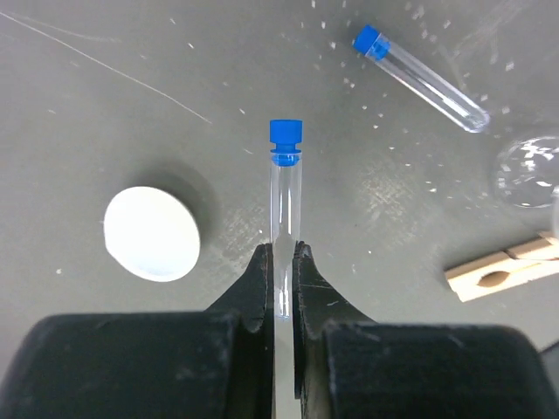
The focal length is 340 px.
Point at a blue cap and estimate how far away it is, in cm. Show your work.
Location: (286, 131)
Edge pixels: (286, 120), (286, 166)
Span in the image = 166 − 120 = 46 px
Physical span ≈ 1.7 cm
Distance = focal length × physical span ÷ span in the image = 340 × 1.7 ÷ 46 = 12.6 cm
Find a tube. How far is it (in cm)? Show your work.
Location: (387, 54)
Edge pixels: (359, 34), (484, 127)
Span in the image = √((484 − 359)² + (127 − 34)²) = 156 px
Physical span ≈ 8.7 cm
Distance = focal length × physical span ÷ span in the image = 340 × 8.7 ÷ 156 = 19.0 cm
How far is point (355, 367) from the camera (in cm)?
3.1
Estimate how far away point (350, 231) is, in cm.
22.1
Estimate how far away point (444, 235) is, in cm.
21.2
